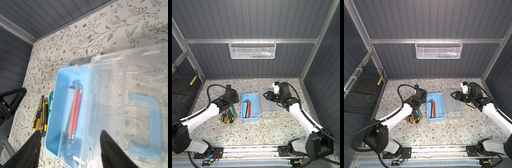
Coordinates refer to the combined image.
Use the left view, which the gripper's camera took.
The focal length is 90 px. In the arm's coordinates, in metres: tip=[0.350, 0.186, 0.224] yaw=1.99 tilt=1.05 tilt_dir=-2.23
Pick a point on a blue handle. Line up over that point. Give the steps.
Blue handle: pixel (156, 125)
Going straight down, the gripper lands at: (121, 128)
Offset right in the picture ≈ 0.072 m
Offset up in the picture ≈ 0.006 m
Picture right, in the arm's axes = (cos(yaw), sin(yaw)) = (cos(1.99), sin(1.99)) = (-0.407, 0.913)
Picture up, in the arm's axes = (-sin(yaw), cos(yaw)) = (-0.913, -0.407)
Move = offset right · picture right + offset up · picture up = 0.072 · (-0.407, 0.913) + 0.006 · (-0.913, -0.407) = (-0.035, 0.063) m
Goal = tip + move = (0.350, 0.186) + (-0.035, 0.063) = (0.315, 0.249) m
Distance to move = √((-0.035)² + 0.063²) = 0.072 m
Lined up before moving (within 0.02 m)? 0.072 ≥ 0.02, so no
